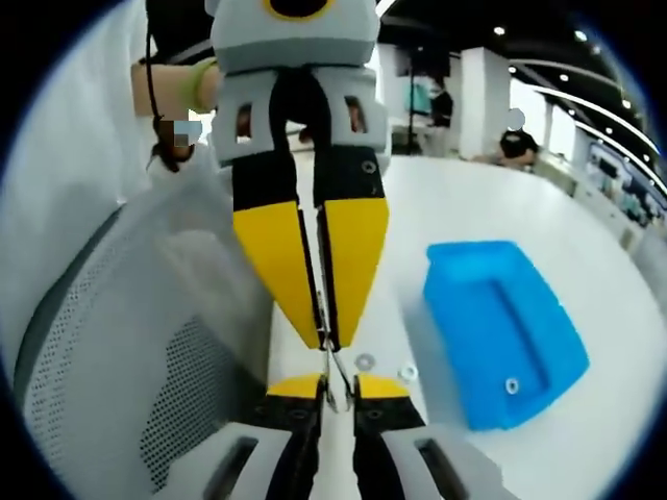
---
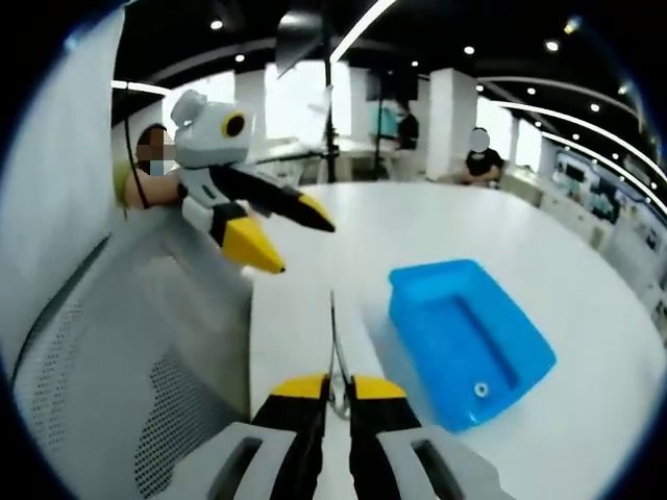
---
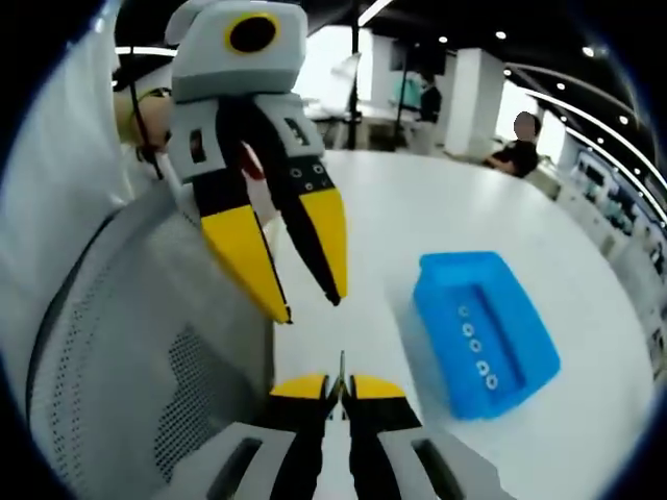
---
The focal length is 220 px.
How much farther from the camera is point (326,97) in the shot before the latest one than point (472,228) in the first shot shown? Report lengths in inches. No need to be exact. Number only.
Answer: 12
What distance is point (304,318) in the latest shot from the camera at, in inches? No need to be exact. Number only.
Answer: 9
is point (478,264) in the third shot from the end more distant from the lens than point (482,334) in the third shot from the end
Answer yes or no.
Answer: Yes
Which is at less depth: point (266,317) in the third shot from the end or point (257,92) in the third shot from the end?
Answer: point (257,92) in the third shot from the end
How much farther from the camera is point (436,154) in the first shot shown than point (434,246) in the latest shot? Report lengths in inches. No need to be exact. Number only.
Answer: 63
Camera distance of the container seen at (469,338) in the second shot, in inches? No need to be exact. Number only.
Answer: 8
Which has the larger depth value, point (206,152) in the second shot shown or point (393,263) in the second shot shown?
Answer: point (393,263) in the second shot shown
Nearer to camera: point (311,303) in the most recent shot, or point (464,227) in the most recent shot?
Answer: point (311,303) in the most recent shot
